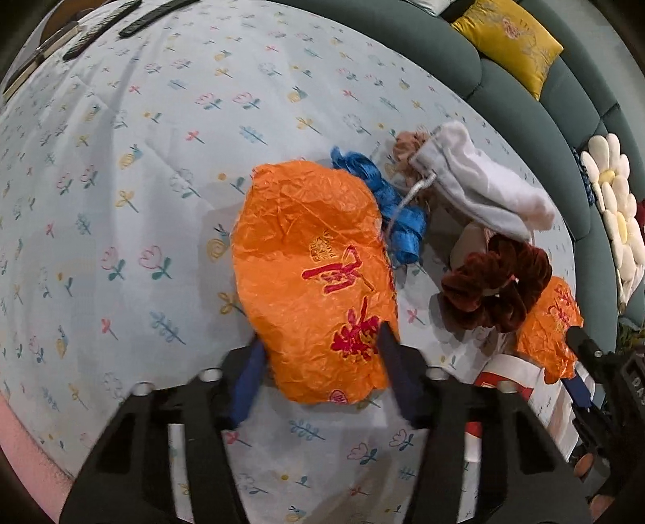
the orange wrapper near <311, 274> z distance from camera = 11.9 cm
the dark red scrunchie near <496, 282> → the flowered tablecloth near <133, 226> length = 23.2 cm
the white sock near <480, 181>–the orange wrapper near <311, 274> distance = 12.5 cm
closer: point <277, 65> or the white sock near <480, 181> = the white sock near <480, 181>
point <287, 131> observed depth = 16.2 cm
